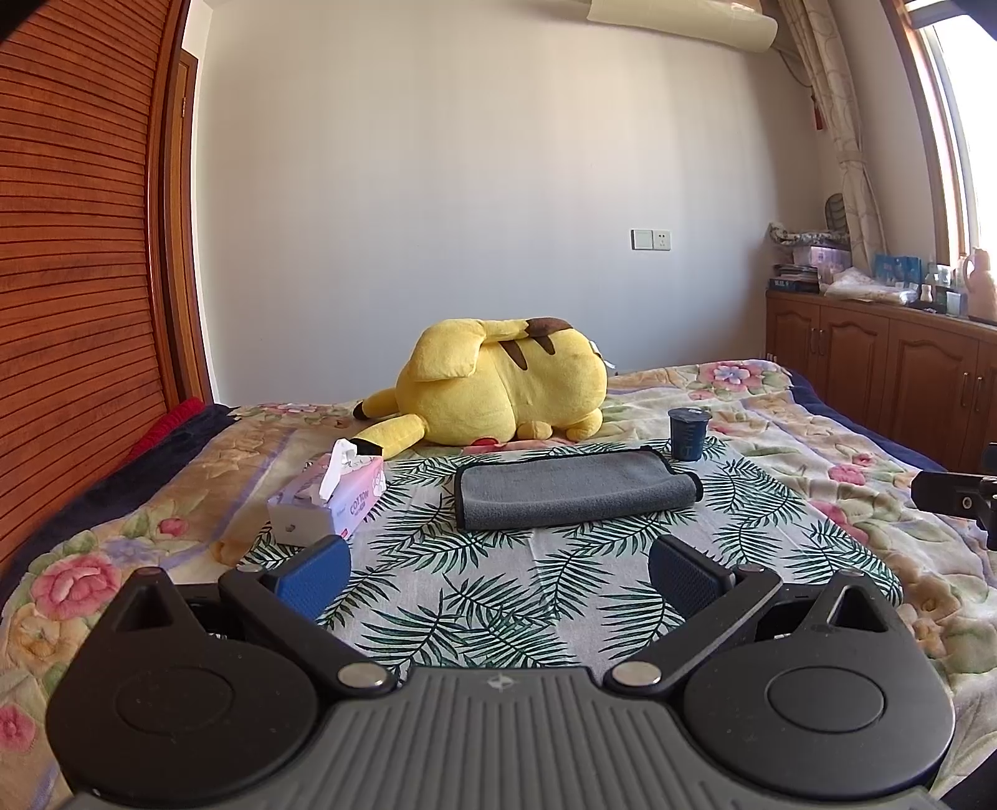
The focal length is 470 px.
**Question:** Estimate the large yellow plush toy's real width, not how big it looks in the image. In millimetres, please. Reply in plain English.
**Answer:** It's about 207 millimeters across.

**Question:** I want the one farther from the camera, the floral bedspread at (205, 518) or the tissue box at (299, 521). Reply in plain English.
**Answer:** Looks like the floral bedspread.

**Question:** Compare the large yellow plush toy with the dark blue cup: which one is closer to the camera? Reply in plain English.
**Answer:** the dark blue cup

